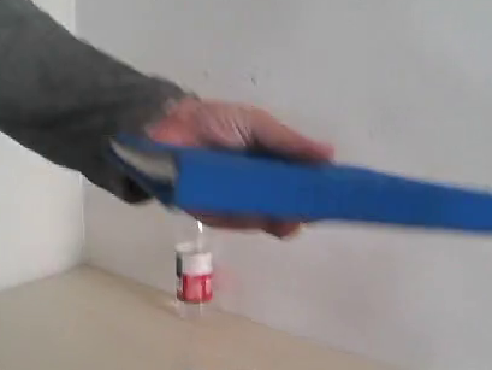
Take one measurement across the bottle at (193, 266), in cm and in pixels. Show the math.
Physical size ≈ 6.1 cm
Edge pixels: (176, 267), (212, 266)
Size in the image = √((212 − 176)² + (267 − 266)²) = 36 px
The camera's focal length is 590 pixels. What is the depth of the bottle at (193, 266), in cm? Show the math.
Distance = focal length × physical size / size in the image = 590 × 6.1 / 36 = 100.0 cm
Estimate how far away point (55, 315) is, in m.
1.07
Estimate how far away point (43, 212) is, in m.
1.20
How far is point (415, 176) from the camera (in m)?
0.76
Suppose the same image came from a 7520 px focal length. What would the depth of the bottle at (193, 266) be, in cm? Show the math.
Distance = focal length × physical size / size in the image = 7520 × 6.1 / 36 = 1274.2 cm
